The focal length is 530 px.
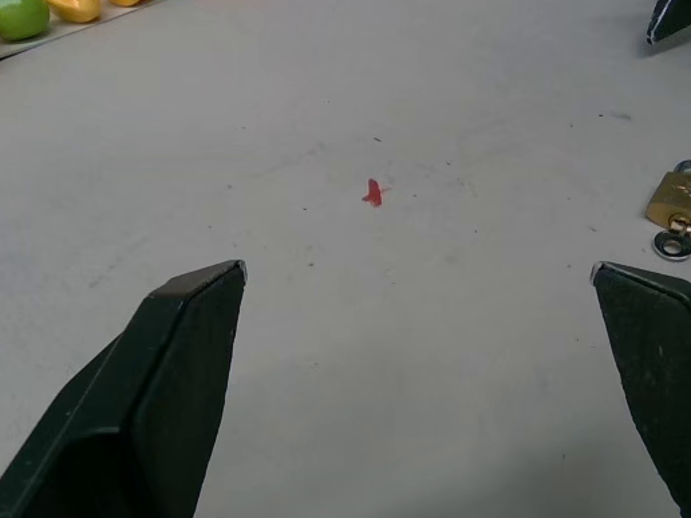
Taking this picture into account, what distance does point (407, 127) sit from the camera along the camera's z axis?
22.7 centimetres

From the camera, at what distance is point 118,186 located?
20.9 cm

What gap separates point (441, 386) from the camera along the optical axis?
13.9 cm

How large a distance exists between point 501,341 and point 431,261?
37mm

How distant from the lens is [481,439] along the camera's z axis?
12.7 cm

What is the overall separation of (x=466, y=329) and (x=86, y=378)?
0.11 metres

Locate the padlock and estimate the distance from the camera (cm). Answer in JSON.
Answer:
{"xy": [688, 201], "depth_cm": 17.9}

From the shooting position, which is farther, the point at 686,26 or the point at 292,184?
the point at 686,26

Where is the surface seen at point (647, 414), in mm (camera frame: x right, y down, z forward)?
(48, 25, 82)

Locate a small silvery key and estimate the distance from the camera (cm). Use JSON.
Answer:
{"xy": [672, 244], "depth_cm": 17.4}

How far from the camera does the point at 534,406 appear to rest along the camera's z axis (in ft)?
0.43

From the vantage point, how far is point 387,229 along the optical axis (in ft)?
0.61

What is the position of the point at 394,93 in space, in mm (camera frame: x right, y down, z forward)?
(23, -79, 248)

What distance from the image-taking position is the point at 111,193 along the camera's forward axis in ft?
0.68

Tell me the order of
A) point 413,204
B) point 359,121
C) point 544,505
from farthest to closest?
point 359,121 > point 413,204 > point 544,505

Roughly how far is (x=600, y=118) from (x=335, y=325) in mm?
158

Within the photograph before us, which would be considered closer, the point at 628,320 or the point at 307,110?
the point at 628,320

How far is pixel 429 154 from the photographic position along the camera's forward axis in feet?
0.70

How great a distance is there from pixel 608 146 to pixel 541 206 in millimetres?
53
